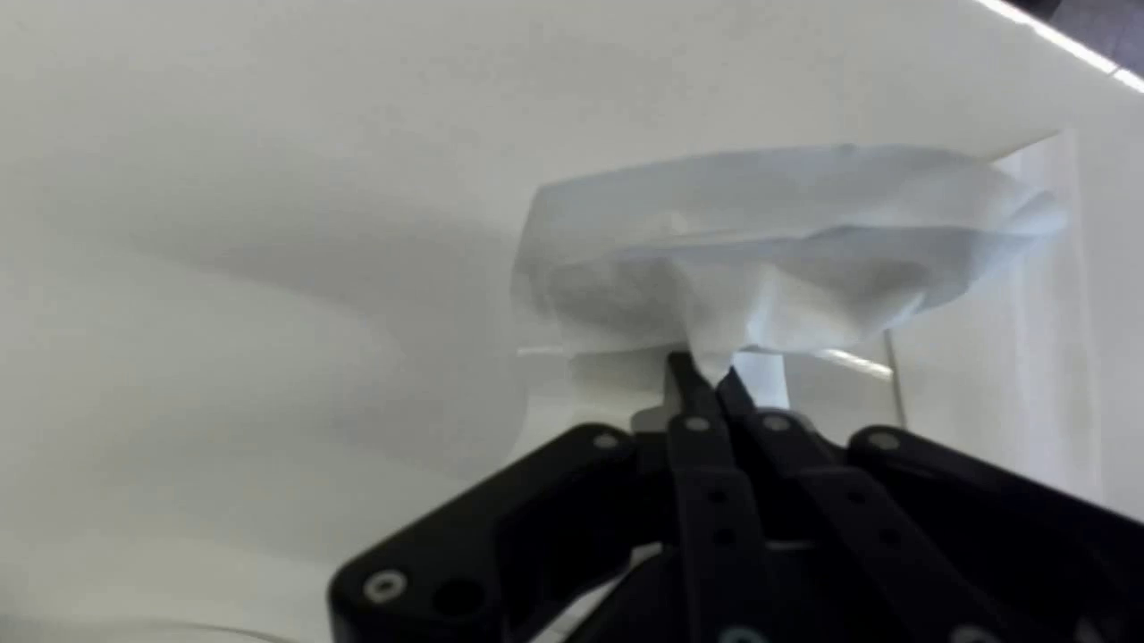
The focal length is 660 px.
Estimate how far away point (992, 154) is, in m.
0.23
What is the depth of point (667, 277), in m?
0.15
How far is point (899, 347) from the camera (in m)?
0.24
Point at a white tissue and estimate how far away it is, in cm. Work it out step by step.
Location: (772, 251)
Opposite edges: (773, 150), (801, 351)
Span in pixels = sqrt((801 - 773)^2 + (351 - 150)^2) = 203 px
Real span ≈ 5.0 cm
Depth = focal length * real span / span in pixels = 660 * 5.0 / 203 = 16.3 cm
